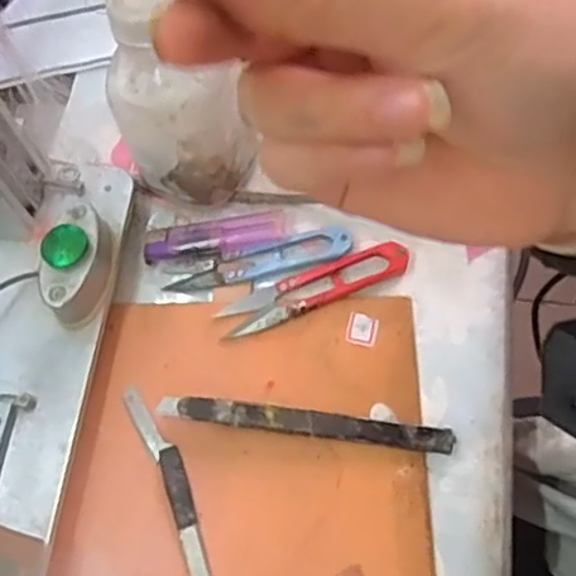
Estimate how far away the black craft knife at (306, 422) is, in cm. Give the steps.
Edges: (160, 404), (456, 443)
Real size parallel to the image plane ≈ 14.0 cm
Size in the image = sqrt((456 - 160)^2 + (443 - 404)^2) = 299 px
Focal length ≈ 740 px
Distance = focal length * real size / size in the image = 740 * 14.0 / 299 = 34.6 cm
